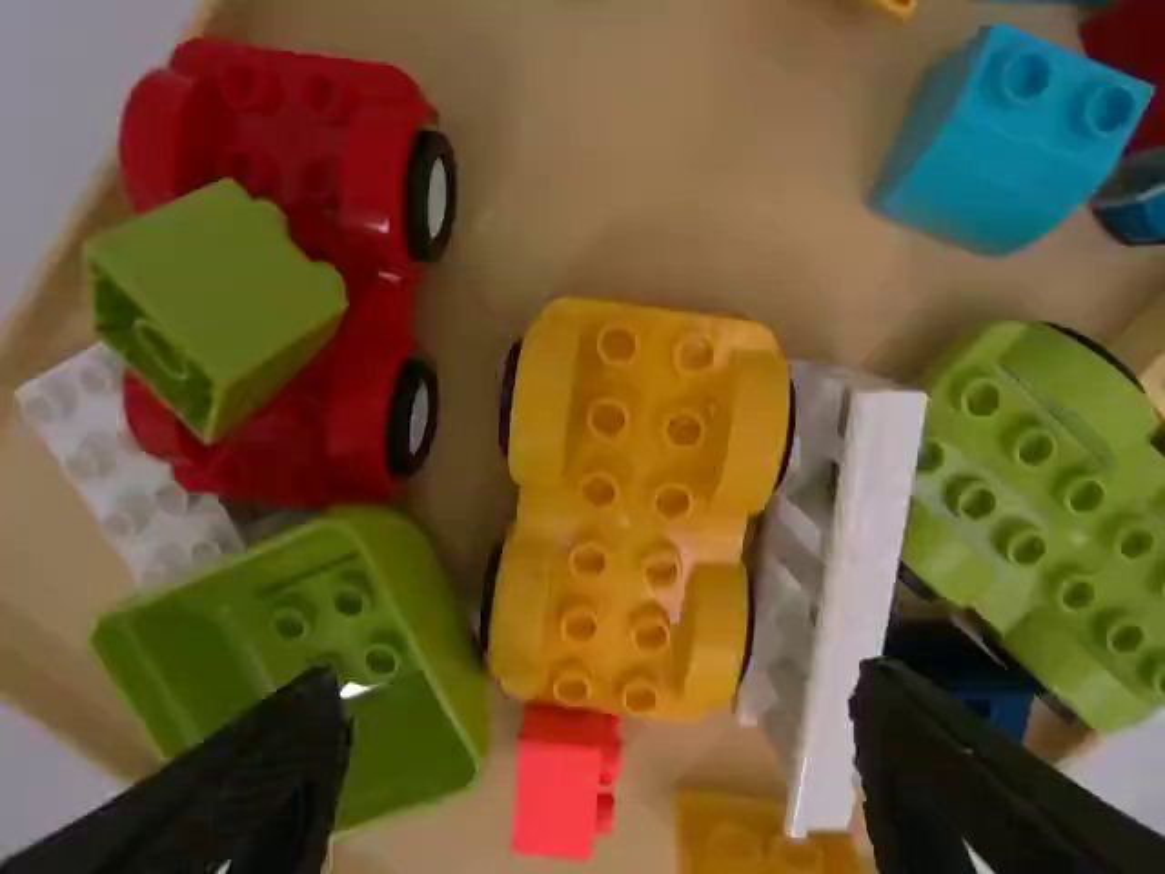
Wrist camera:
[request] Tell me how wide the light-green studded plastic brick at pixel column 212, row 304 is. Tell me briefly.
[reply] About 39 mm, judging by the image.
[request] How far into the scene is the white block at pixel column 827, row 556, counting from the camera? Answer in a sentence.
[reply] It's 140 mm away.
[request] Which of the light-green studded plastic brick at pixel column 212, row 304 and the red block at pixel column 568, row 747 is the camera farther from? Answer in a sentence.
[reply] The farther one is the red block.
[request] Estimate how far from the lens the tan tray is. Tell me briefly.
[reply] Roughly 160 mm.
[request] In the actual world, the red block at pixel column 568, row 747 is how far from the tan tray at pixel column 674, row 153? Tell me briefly.
[reply] approx 136 mm
